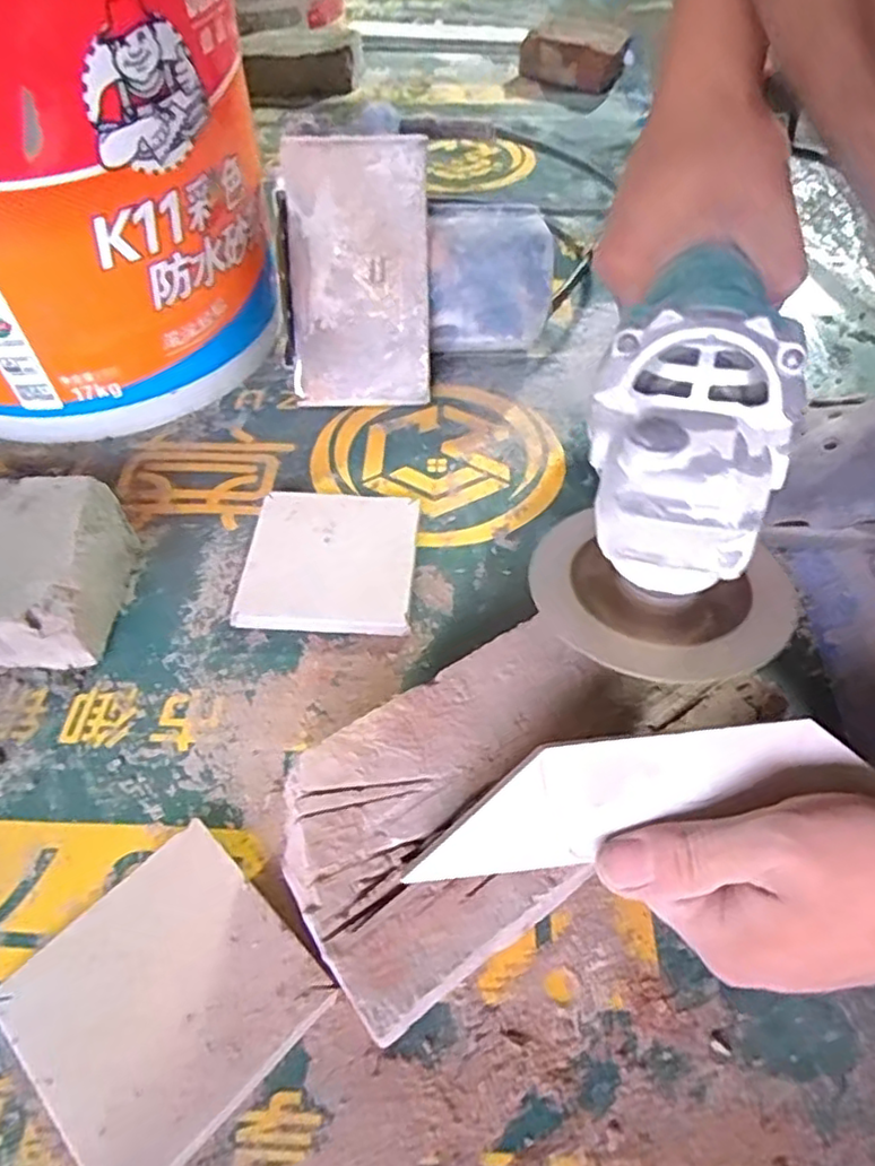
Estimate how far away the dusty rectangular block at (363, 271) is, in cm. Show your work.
Endpoints: (351, 136), (358, 406)
True size ≈ 18.8 cm
Apparent size = √((358 − 351)² + (406 − 136)²) = 270 px
Focal length ≈ 710 px
Distance from the camera = focal length × true size ÷ apparent size = 710 × 18.8 ÷ 270 = 49.4 cm
